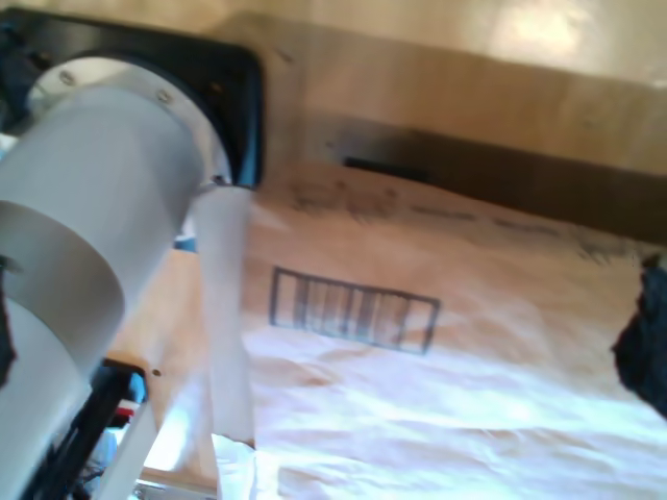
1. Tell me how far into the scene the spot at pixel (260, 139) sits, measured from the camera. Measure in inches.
It's 14.4 in away.
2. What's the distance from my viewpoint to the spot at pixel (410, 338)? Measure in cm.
29.3 cm.
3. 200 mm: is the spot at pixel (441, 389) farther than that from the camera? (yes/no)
Yes
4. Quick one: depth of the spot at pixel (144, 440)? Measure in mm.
Around 581 mm.
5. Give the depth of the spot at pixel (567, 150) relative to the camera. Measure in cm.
Around 33.5 cm.
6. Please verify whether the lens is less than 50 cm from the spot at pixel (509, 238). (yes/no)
Yes
